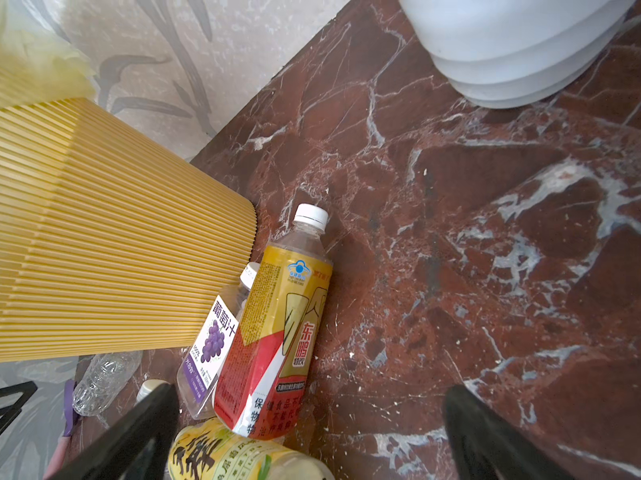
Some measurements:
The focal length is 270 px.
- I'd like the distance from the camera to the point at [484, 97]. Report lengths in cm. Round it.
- Relative to the camera, the point at [484, 97] sits at a depth of 20 cm.
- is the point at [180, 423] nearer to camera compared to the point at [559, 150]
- Nope
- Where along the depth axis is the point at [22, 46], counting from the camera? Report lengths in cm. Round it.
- Along the camera's viewing axis, the point at [22, 46] is 18 cm out.
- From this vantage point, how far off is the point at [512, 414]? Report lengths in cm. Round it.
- From the viewpoint of this photo, the point at [512, 414] is 17 cm away.
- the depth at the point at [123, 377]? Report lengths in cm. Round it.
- Judging by eye, the point at [123, 377] is 46 cm from the camera.
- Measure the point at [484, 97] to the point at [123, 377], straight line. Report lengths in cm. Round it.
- The segment joining the point at [484, 97] and the point at [123, 377] has a length of 63 cm.
